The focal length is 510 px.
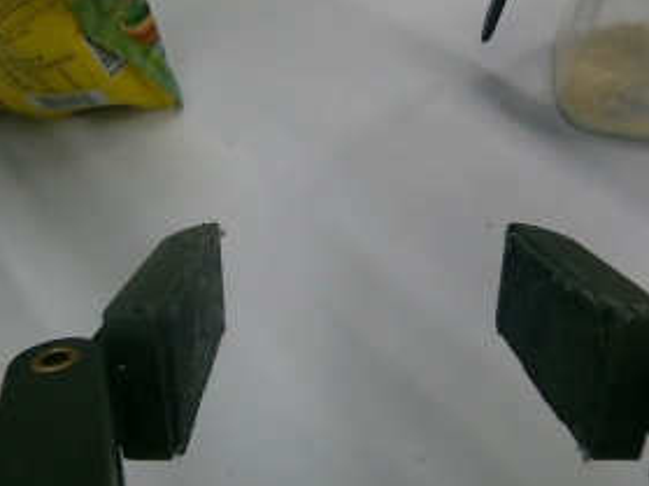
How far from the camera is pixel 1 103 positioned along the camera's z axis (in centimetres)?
21.8

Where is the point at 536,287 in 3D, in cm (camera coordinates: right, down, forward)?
(3.8, 0.8, 9.0)

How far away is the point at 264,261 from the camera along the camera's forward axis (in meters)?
0.182

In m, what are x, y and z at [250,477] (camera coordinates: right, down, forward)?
(-0.021, 0.068, 0.145)

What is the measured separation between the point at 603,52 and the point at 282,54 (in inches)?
5.41

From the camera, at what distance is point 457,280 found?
0.171 meters

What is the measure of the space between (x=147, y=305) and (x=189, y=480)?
0.098 meters

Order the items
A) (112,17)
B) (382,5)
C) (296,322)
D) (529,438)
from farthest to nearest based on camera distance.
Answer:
1. (382,5)
2. (112,17)
3. (296,322)
4. (529,438)

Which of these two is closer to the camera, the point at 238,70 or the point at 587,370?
the point at 587,370

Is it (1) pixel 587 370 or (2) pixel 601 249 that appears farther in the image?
(2) pixel 601 249

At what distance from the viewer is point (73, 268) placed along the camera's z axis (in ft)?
0.620

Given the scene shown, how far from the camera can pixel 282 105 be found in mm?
223

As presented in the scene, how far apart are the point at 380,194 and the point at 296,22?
11.7 centimetres

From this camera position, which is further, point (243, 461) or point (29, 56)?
point (29, 56)

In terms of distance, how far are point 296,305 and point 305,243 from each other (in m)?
0.025

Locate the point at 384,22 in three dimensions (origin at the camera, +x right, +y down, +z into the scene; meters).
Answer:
(0.030, -0.109, 0.246)

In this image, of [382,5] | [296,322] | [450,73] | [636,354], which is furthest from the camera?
[382,5]

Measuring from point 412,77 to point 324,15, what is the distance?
6.5cm

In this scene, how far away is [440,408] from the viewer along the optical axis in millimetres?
150

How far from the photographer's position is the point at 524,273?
9.4cm

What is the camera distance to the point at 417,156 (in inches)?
7.88

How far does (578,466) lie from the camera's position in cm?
13.8

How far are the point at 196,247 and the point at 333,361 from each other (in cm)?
8.3
